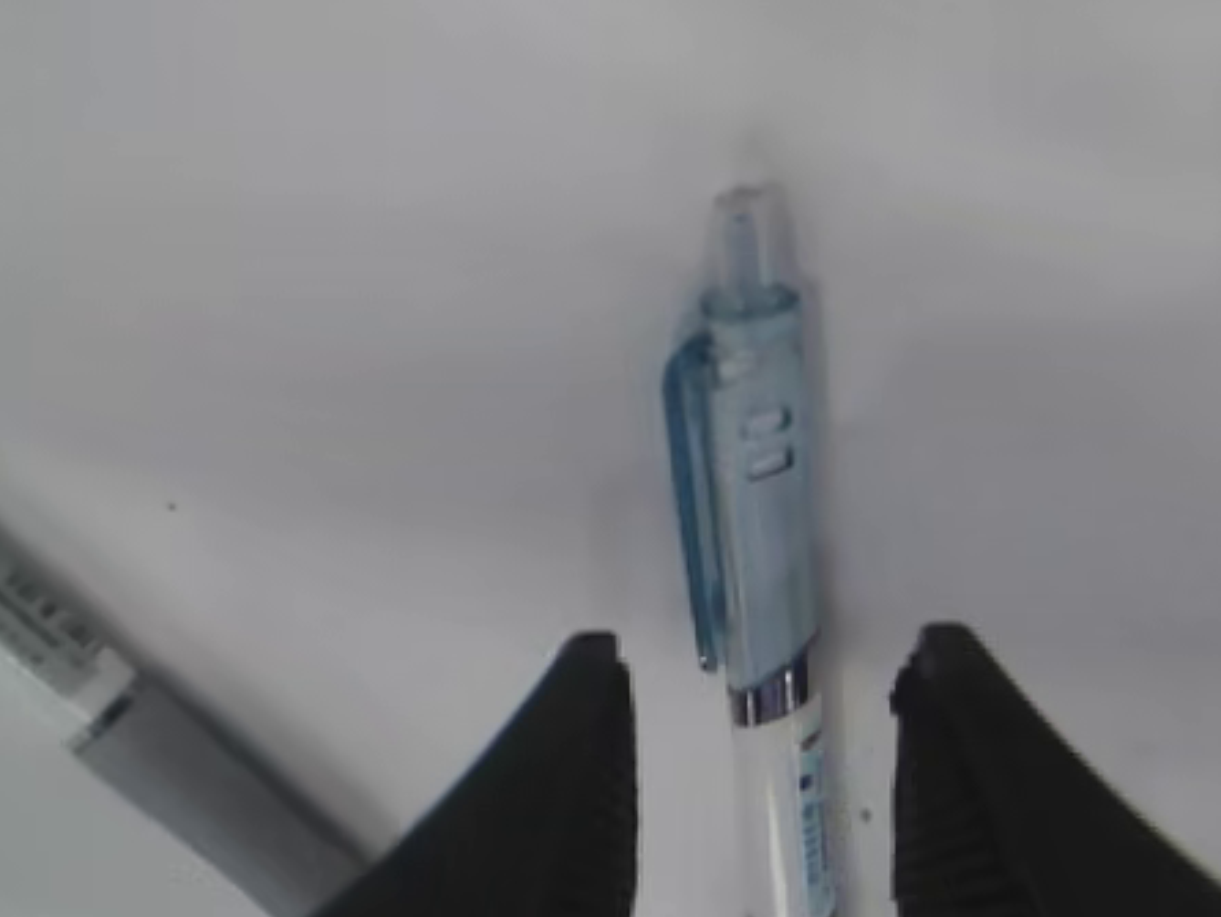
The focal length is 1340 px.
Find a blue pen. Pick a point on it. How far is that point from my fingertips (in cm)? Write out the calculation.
Where the fingertips would meet: pixel (757, 667), depth ≈ 12.1 cm
Blue pen: pixel (737, 376), depth ≈ 14.4 cm
Forward = object depth - fingertip depth = 14.4 - 12.1 = 2.3 cm
Right of the fingertips ≈ -0.2 cm
Down from the fingertips ≈ -2.6 cm
Distance = √(forward² + right² + down²) = √(2.3² + (-0.2)² + (-2.6)²) = 3.5 cm
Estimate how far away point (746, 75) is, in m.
0.141
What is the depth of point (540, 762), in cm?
9.2
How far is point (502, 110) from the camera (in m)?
0.144
